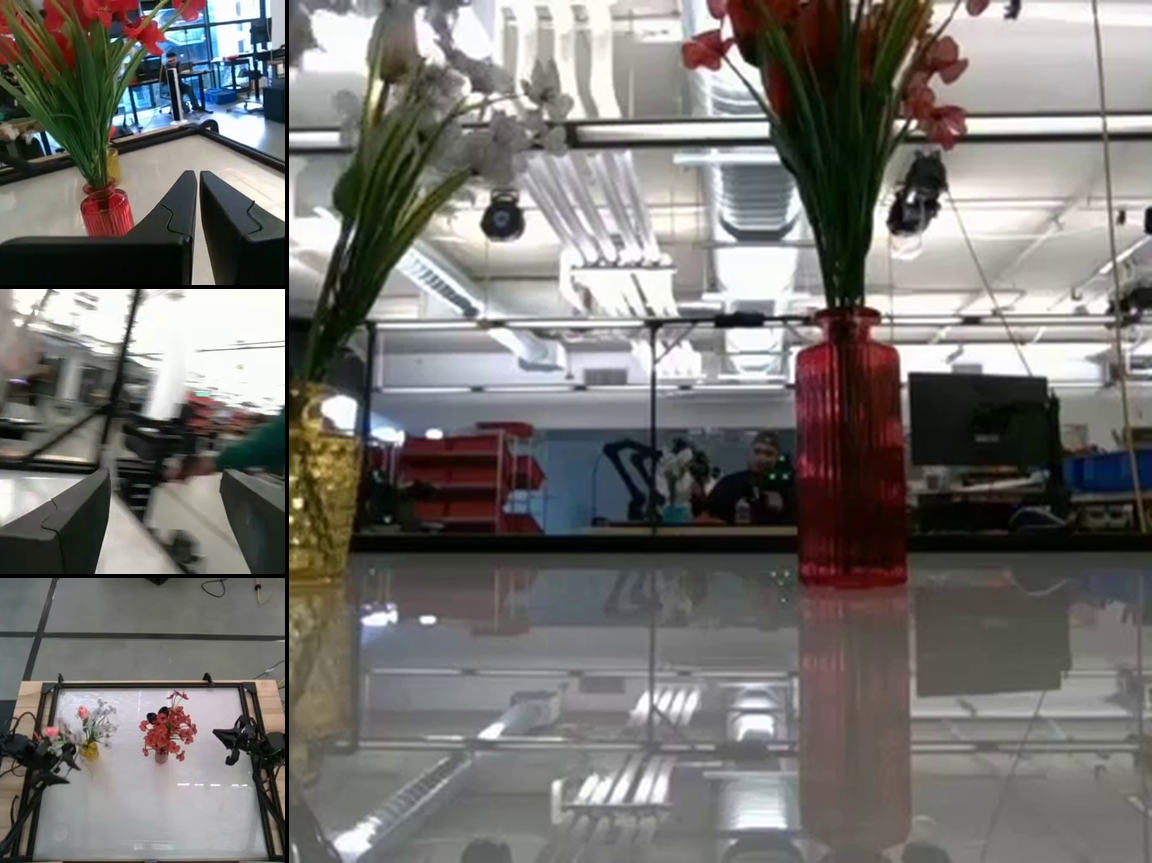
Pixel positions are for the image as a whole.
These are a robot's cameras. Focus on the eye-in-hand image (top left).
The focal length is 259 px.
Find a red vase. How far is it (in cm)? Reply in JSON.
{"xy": [107, 213], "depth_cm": 26.4}
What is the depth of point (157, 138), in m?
0.822
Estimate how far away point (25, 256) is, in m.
0.034
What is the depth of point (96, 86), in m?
0.245
